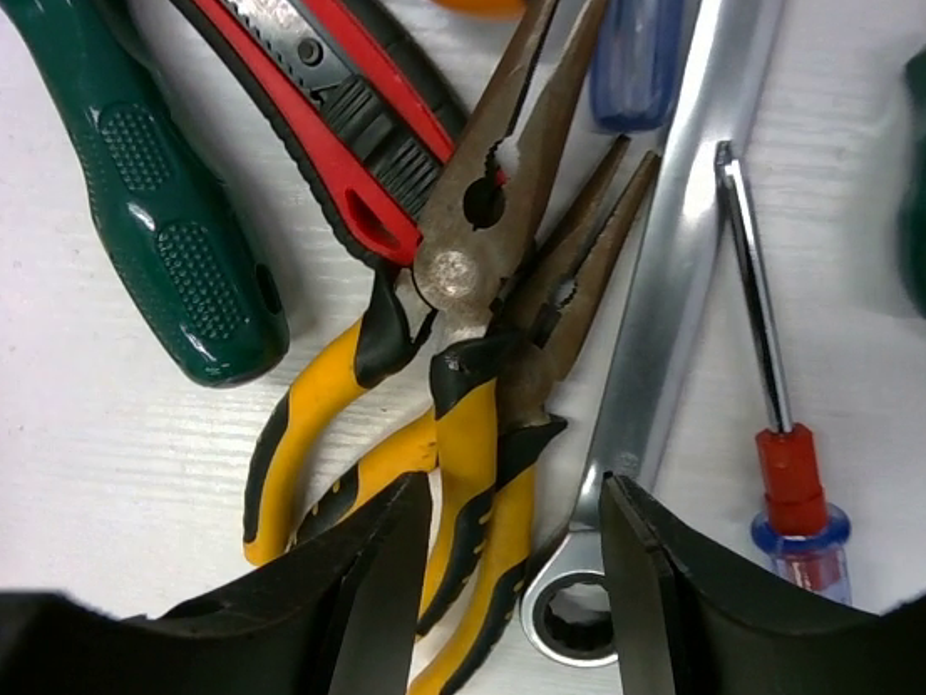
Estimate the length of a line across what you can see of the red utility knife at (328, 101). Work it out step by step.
Physical size ≈ 3.4 cm
Opposite edges: (280, 136), (414, 41)
Apparent size = √((414 − 280)² + (136 − 41)²) = 164 px
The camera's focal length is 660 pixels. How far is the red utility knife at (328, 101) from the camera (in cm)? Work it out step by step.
Depth = focal length × physical size / apparent size = 660 × 3.4 / 164 = 13.7 cm
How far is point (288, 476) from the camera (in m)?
0.169
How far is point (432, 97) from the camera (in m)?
0.132
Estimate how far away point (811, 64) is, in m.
0.141
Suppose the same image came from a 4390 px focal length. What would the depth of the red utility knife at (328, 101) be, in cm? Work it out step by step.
Depth = focal length × physical size / apparent size = 4390 × 3.4 / 164 = 91.0 cm
